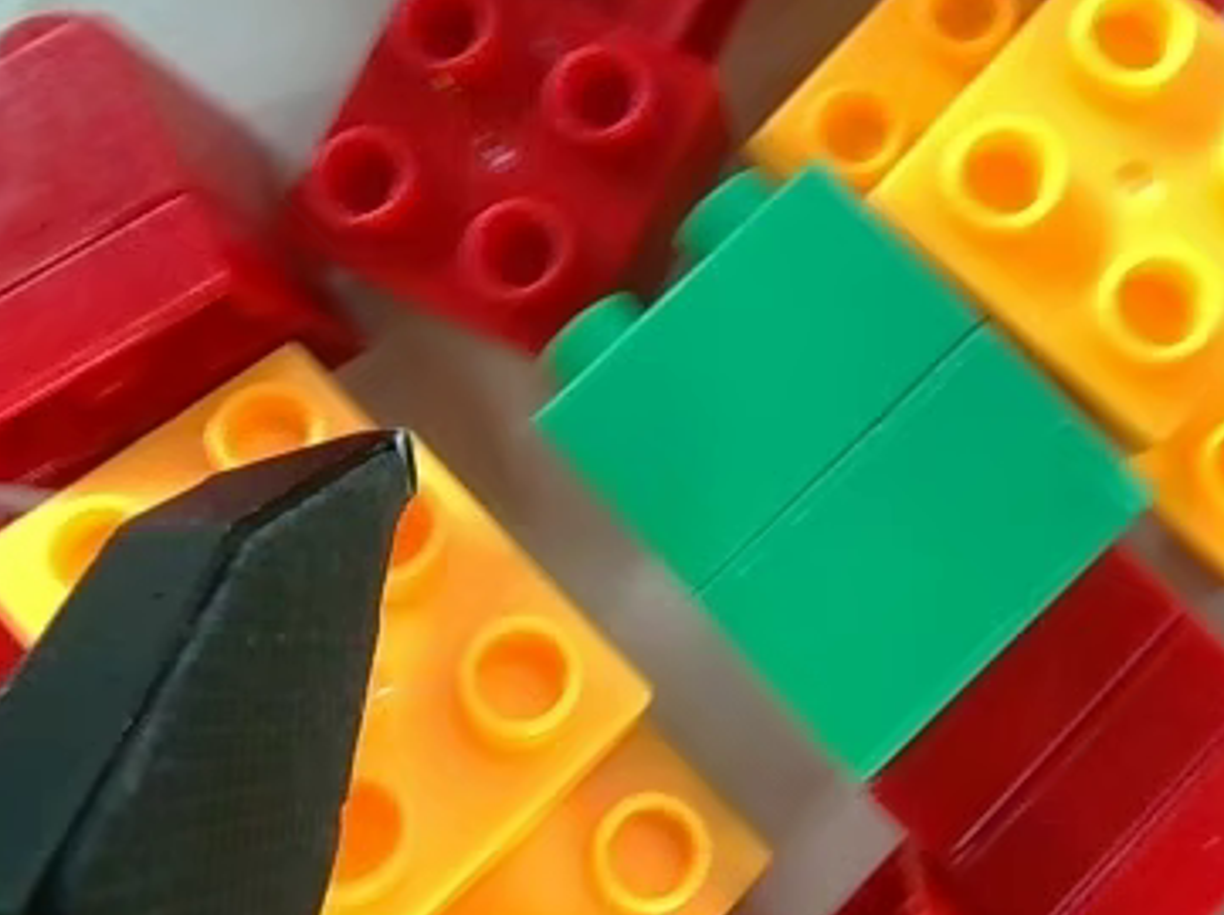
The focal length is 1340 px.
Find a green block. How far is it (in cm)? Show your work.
Pixel: (968, 513)
Edge pixels: (780, 690), (1074, 408)
Apparent span = √((1074 − 780)² + (690 − 408)²) = 407 px
Physical span ≈ 3.1 cm
Depth = focal length × physical span / apparent span = 1340 × 3.1 / 407 = 10.2 cm
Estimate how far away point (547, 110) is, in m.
0.114
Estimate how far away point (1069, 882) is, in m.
0.112
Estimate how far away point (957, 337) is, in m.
0.106
